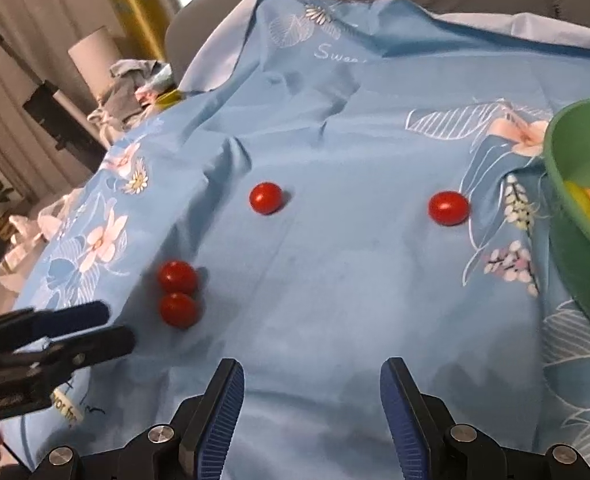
Work out which of the point at 564,55 and the point at 482,469 is closer to the camera.
Answer: The point at 482,469.
How much greater is the camera distance to the point at 421,324 than to the point at 495,371?
Answer: 5.7 centimeters.
Depth to the point at 80,290, please.
Answer: 34.3 centimeters.
Is the point at 398,207 at less than 60 centimeters from the camera?
Answer: Yes.
How far back from the lens is the point at 341,181?
Answer: 31.7 centimeters.
